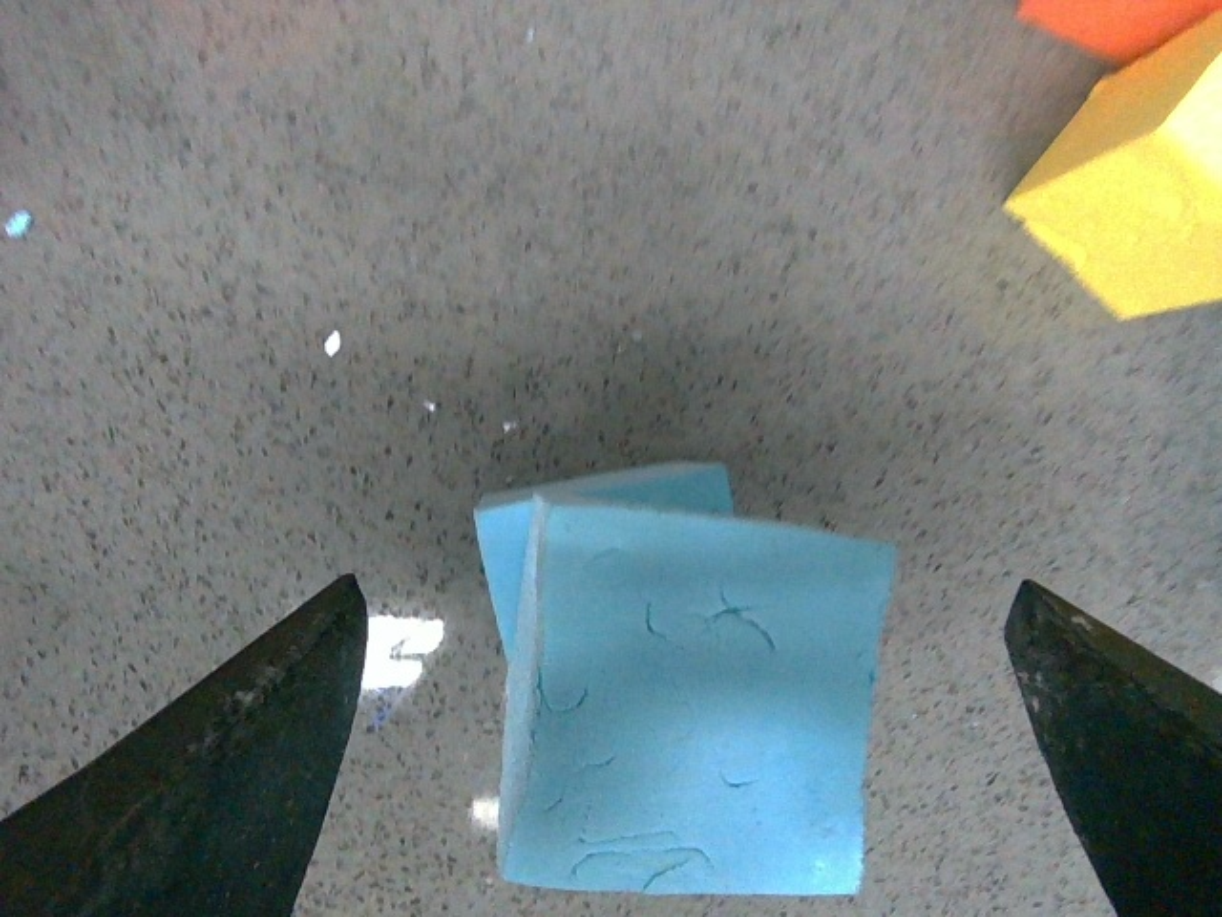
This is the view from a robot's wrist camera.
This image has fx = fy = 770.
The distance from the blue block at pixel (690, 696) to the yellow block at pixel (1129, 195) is 201 millimetres.
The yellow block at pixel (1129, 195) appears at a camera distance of 216 millimetres.
